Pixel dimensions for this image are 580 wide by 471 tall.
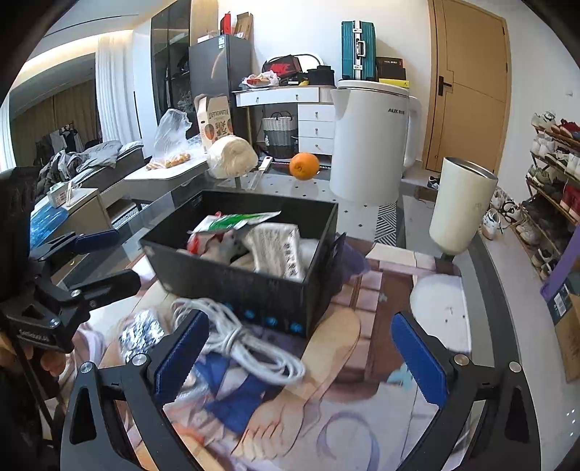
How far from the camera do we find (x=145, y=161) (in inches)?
61.15

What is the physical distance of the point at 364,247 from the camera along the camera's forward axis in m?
0.286

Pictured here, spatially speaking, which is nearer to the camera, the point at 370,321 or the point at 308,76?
the point at 370,321

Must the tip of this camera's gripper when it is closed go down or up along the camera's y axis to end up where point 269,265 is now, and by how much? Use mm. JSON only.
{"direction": "up", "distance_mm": 23}

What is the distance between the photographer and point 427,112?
63.21 inches

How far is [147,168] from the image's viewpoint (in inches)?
39.54

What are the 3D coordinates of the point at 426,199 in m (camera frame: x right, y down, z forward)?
(0.273, -0.112, 0.419)

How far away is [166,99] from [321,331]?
3126 millimetres

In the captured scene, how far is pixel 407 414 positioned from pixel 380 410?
0.078 ft

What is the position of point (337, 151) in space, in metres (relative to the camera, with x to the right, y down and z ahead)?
(0.067, -0.183, 0.378)

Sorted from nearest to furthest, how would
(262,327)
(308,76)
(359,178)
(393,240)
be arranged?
(262,327)
(393,240)
(359,178)
(308,76)

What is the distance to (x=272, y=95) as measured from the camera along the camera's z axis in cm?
162.8

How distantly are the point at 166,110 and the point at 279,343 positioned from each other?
3.122 meters

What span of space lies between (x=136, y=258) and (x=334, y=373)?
1.014 feet

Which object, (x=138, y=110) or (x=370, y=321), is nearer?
(x=370, y=321)

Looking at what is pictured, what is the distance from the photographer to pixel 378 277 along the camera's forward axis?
0.792 feet

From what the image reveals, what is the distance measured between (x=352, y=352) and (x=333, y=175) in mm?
340

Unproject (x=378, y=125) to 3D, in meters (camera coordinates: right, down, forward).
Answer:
(0.123, -0.200, 0.297)

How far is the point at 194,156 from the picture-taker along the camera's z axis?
1066 mm

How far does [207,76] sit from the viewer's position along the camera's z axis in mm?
1584

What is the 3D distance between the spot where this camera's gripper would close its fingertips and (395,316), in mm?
54

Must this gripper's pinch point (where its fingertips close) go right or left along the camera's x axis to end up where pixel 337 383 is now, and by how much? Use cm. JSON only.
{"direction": "right", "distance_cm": 2.8}

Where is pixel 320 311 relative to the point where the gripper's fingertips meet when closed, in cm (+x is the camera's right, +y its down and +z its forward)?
(1.7, 2.1, 7.8)

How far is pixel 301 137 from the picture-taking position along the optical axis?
6.036ft

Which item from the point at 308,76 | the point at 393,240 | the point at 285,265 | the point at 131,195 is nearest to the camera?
the point at 285,265

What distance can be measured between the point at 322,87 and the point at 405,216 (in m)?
1.727
